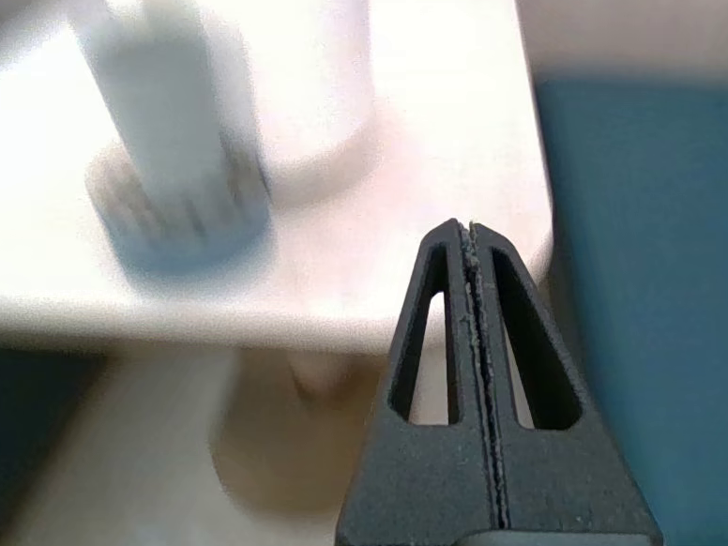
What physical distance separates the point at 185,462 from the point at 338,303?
877 millimetres

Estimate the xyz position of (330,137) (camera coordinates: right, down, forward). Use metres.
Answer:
(-0.027, -0.113, 0.507)

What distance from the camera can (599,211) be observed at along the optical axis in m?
0.965

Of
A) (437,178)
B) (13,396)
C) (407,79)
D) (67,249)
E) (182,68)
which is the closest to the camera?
(182,68)

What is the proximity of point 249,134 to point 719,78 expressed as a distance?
1270mm

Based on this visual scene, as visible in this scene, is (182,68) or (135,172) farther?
(135,172)

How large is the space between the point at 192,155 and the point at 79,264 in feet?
0.387

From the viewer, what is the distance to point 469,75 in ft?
2.155

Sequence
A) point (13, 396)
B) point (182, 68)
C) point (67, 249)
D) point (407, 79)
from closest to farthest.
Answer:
point (182, 68) → point (67, 249) → point (407, 79) → point (13, 396)

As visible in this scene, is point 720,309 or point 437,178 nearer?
point 437,178

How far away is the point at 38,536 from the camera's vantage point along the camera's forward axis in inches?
41.98

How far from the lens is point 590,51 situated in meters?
1.404

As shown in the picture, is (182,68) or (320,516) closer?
(182,68)

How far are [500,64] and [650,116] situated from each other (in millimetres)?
668

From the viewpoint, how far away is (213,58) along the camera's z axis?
0.413 meters

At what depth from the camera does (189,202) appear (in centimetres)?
41.5

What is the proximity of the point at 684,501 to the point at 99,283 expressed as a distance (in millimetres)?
594

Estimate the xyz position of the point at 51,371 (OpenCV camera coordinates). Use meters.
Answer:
(-0.560, 0.176, 1.124)

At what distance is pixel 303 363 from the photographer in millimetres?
1190

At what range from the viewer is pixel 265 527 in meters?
1.054

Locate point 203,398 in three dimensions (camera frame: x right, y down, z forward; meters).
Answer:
(-0.325, 0.254, 1.256)

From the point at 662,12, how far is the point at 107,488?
1522mm

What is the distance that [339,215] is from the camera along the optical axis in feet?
1.570
